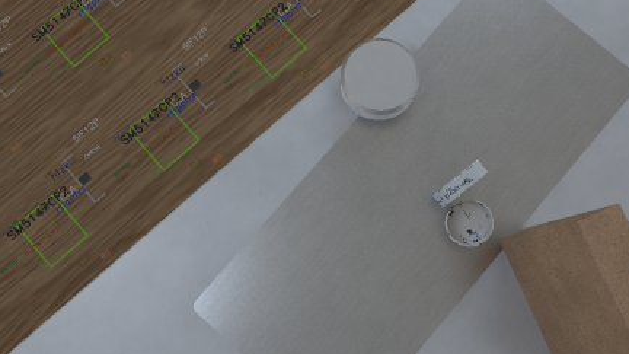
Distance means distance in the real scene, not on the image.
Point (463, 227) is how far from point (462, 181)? 7.5 centimetres
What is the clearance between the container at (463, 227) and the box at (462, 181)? 0.5 centimetres
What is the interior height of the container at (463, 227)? 1.7 centimetres
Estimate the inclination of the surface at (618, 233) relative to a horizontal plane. 0°
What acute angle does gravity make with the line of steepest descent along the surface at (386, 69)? 90°
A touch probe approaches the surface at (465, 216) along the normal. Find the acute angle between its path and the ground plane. 90°
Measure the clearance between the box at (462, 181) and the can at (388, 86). 9.1 centimetres
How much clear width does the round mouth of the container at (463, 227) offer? 4.8 centimetres
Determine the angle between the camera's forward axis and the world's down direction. 8°
